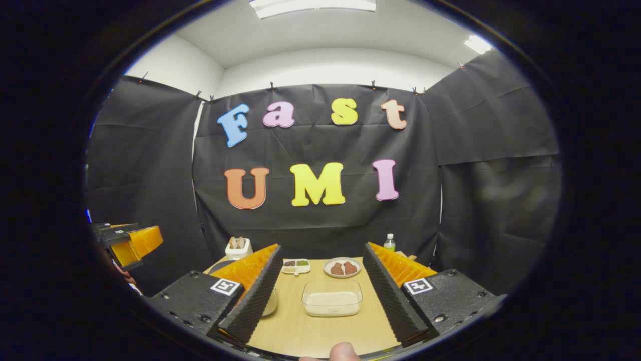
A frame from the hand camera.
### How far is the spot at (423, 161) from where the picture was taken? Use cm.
104.3

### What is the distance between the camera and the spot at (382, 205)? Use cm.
105.1

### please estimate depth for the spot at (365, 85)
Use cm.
111.3

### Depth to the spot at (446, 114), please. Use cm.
84.1

